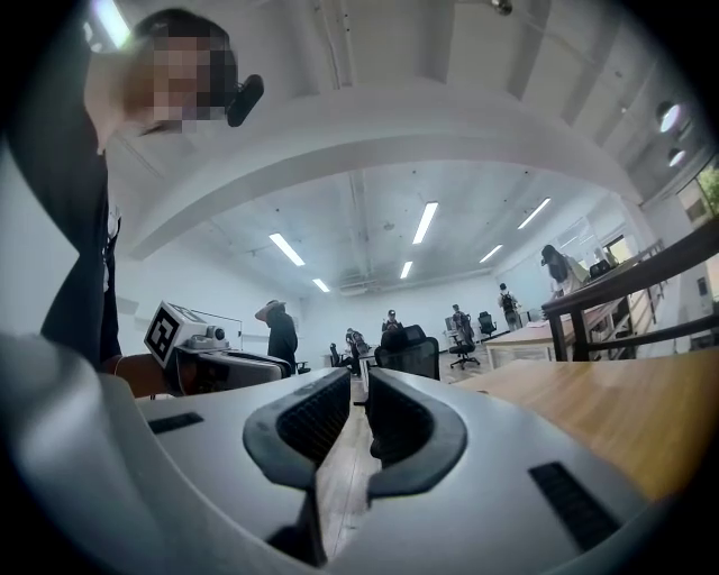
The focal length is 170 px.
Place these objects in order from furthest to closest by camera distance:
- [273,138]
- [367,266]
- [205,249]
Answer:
[367,266] → [205,249] → [273,138]

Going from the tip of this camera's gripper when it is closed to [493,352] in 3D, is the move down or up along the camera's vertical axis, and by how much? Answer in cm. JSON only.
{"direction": "down", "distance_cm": 66.8}

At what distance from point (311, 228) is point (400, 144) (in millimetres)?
2839

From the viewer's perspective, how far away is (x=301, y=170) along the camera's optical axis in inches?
38.57

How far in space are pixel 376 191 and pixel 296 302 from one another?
4.630 m

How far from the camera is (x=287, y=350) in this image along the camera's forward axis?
170.1cm

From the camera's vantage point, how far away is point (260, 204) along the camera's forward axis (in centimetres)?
256.3

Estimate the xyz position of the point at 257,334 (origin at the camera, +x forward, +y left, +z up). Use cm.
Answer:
(376.8, 245.0, -122.1)

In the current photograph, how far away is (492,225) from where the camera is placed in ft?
14.449

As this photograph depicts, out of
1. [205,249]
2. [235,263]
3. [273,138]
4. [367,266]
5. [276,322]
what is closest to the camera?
[273,138]

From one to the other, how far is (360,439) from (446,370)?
9.473 ft

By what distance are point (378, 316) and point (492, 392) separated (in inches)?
206.32

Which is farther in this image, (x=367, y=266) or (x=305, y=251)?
(x=367, y=266)

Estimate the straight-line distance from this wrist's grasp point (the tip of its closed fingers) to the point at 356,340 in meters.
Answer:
5.067

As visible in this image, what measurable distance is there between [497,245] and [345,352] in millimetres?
6026

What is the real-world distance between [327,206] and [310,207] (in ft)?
1.036

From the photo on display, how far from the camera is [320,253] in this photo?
169.64 inches

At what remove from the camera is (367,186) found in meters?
2.859

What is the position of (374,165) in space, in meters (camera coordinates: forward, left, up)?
(1.038, -0.125, 0.835)

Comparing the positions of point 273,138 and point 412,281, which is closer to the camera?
point 273,138

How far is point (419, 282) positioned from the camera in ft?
19.307

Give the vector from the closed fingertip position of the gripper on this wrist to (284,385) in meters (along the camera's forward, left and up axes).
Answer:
(-0.036, 0.027, 0.005)

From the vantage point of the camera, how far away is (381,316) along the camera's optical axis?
566.6 centimetres

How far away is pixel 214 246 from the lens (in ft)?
9.052

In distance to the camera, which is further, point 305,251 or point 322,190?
point 305,251

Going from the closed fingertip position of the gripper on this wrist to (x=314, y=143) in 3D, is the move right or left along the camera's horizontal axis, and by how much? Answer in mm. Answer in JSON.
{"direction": "left", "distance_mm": 275}

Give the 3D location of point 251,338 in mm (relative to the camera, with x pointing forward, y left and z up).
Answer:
(3536, 2499, -1272)
